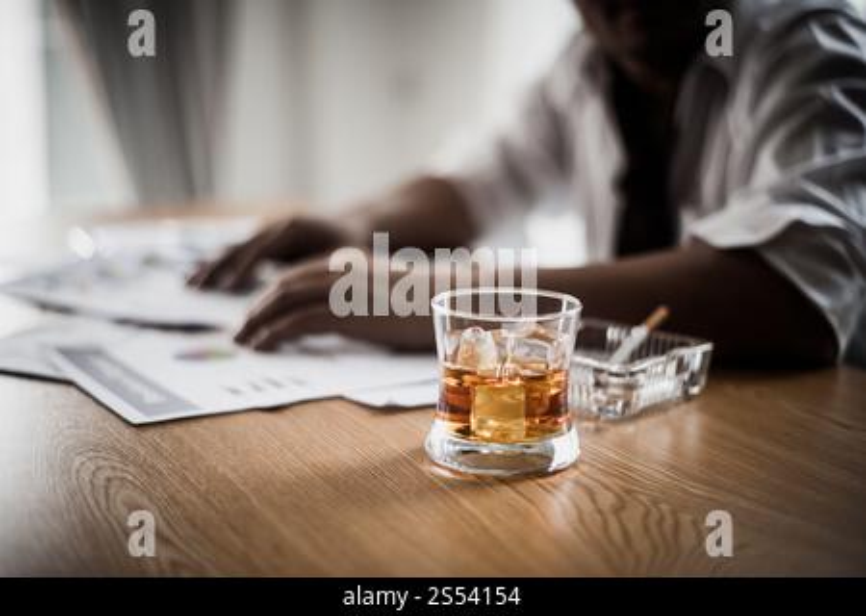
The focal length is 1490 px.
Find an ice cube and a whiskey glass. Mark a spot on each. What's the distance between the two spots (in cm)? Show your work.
Ice cube: pixel (499, 412), depth ≈ 82.6 cm
Whiskey glass: pixel (505, 382), depth ≈ 82.8 cm
Difference in the image plane ≈ 1.7 cm
Depth difference = 82.8 − 82.6 = 0.2 cm
Distance = √(difference in the image plane² + depth difference²) = √(1.7² + 0.2²) = 1.7 cm
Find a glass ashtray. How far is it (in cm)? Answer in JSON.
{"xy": [634, 376], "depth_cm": 91.0}
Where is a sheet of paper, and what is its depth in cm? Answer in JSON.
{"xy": [229, 374], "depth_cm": 98.4}
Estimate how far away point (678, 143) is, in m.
1.293
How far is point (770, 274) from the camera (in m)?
1.015
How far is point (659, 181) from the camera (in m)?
1.342
